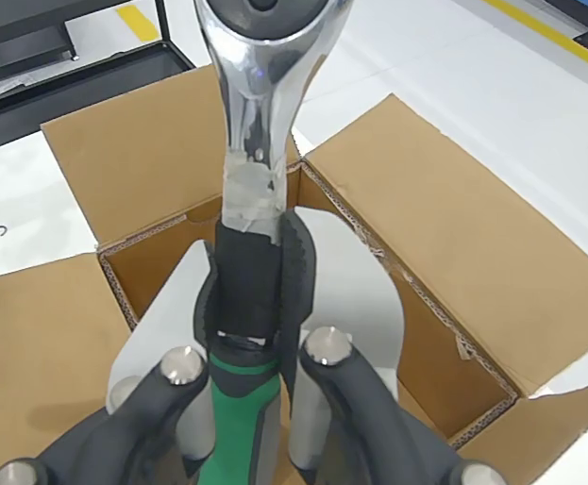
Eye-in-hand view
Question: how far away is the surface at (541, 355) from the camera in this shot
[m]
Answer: Close to 0.361 metres.

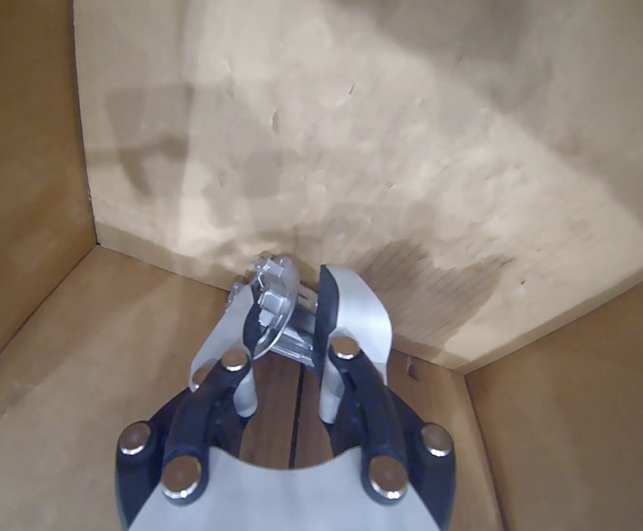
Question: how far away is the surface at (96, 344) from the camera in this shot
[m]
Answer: Close to 0.121 metres.

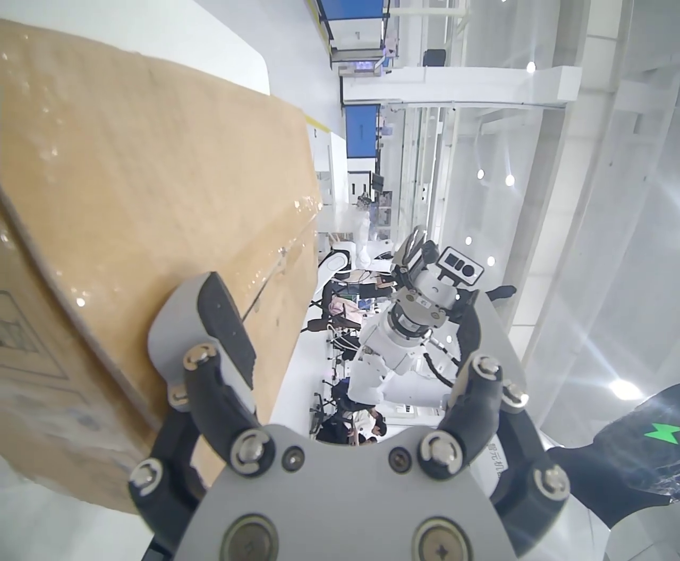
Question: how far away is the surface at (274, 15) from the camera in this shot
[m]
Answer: Close to 2.246 metres.

